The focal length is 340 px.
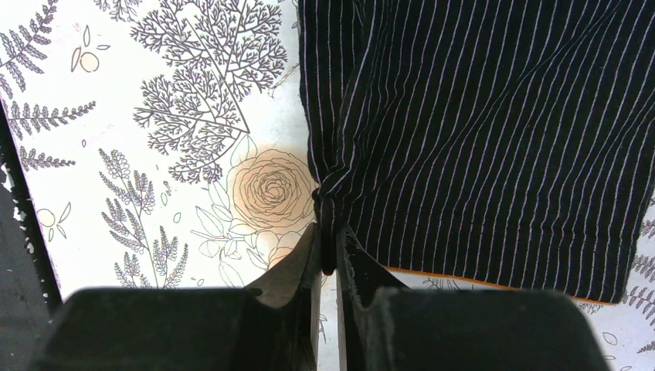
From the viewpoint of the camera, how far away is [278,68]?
0.450ft

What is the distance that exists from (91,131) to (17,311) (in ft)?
0.326

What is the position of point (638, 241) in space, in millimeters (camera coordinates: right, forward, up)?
(157, 169, -27)

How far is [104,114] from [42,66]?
0.092 ft

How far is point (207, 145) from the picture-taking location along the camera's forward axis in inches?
5.68

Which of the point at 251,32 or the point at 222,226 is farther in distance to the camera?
the point at 222,226

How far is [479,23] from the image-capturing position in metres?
0.132

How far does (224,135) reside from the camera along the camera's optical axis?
0.143m

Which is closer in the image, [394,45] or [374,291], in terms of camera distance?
[374,291]

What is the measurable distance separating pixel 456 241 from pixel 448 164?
0.039 meters

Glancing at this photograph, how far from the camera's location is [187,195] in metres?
0.150

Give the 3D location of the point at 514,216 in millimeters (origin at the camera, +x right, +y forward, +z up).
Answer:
(87, 156, -13)

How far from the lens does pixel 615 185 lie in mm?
152

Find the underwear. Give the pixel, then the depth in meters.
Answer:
[479, 131], 0.145 meters

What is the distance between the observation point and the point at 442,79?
5.44 inches

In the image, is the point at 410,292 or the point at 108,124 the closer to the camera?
the point at 410,292

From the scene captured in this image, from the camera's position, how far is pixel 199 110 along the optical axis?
0.460 ft

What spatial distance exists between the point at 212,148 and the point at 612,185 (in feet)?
0.597
